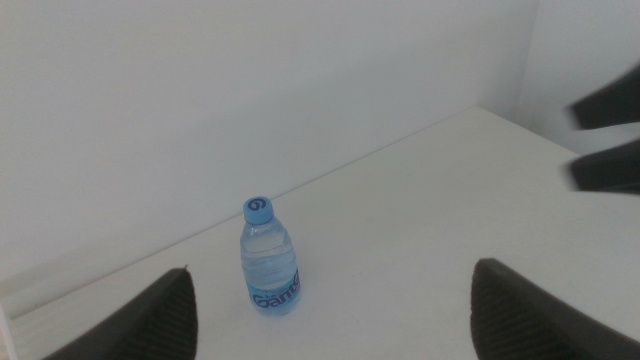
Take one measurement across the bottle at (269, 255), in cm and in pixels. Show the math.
Physical span ≈ 6.0 cm
Edges: (241, 261), (293, 251)
Apparent span = √((293 − 241)² + (261 − 251)²) = 53 px
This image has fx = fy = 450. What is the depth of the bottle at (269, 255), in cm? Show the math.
Depth = focal length × physical span / apparent span = 450 × 6.0 / 53 = 50.9 cm
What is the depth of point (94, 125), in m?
0.530
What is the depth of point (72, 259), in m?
0.610
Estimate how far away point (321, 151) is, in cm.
75.9
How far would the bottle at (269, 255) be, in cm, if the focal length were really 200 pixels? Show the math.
Depth = focal length × physical span / apparent span = 200 × 6.0 / 53 = 22.6 cm
